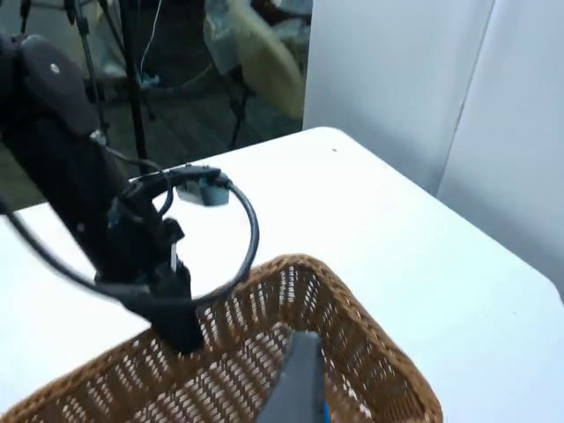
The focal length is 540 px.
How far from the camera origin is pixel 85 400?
46.4cm

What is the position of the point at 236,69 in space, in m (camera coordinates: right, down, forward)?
(-0.172, -0.611, 2.083)

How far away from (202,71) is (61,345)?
2409mm

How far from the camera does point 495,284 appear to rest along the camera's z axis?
70.7 centimetres

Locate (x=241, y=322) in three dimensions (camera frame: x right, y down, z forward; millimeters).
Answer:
(-42, 100, 564)

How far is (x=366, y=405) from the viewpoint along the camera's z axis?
537 mm

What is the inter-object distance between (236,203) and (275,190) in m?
0.069

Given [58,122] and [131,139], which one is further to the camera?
[131,139]

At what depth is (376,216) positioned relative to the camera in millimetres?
803

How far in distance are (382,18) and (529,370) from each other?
0.590 m

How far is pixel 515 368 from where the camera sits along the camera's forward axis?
60.2cm

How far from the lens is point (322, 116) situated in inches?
45.18

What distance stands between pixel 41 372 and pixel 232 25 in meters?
1.609

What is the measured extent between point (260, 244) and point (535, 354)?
360mm

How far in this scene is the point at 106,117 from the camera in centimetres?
245.1

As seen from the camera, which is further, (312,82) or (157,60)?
(157,60)

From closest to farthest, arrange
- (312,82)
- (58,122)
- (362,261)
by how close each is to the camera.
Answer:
(58,122) < (362,261) < (312,82)

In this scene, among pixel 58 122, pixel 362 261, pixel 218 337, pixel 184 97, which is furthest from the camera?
pixel 184 97

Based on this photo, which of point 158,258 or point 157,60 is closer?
point 158,258

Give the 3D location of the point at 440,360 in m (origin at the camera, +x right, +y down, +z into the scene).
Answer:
(0.177, 0.149, 0.602)

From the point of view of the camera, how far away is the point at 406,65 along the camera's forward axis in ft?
2.892

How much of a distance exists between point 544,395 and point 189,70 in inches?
102.31

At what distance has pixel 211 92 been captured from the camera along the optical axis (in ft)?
8.985
